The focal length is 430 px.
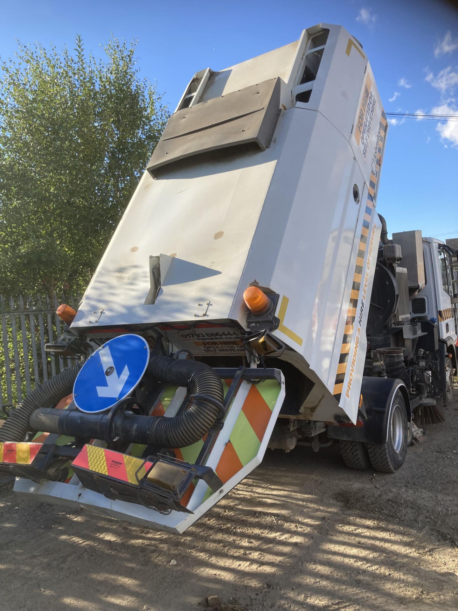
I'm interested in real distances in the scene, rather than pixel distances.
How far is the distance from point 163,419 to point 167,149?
2.65 m

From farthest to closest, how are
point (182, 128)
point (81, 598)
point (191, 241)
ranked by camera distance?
point (182, 128) → point (191, 241) → point (81, 598)

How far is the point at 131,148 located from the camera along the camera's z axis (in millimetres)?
8742

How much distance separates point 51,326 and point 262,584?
5.12 m

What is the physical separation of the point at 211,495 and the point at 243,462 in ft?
0.95

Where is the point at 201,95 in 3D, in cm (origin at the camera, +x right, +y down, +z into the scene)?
(-29, -223, 456)

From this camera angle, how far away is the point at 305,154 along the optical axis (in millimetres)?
3449

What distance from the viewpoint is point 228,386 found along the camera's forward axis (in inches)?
114

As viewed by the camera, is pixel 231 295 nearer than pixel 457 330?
Yes

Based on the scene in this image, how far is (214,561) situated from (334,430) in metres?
1.71

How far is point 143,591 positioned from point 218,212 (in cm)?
266

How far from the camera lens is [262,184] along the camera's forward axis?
329 cm

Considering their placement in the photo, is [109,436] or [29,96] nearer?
[109,436]

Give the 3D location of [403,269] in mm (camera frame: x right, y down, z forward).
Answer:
(2369, -495, 5840)

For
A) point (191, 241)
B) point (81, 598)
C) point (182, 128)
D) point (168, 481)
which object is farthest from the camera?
point (182, 128)

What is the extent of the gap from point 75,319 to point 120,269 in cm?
57

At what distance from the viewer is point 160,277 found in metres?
3.31

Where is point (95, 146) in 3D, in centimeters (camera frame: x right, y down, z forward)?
(-254, -304, 820)

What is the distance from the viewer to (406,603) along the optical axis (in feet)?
8.02

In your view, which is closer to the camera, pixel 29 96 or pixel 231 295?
pixel 231 295

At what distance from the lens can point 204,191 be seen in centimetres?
364

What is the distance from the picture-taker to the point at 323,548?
3.12 m

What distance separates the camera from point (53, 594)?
2658mm
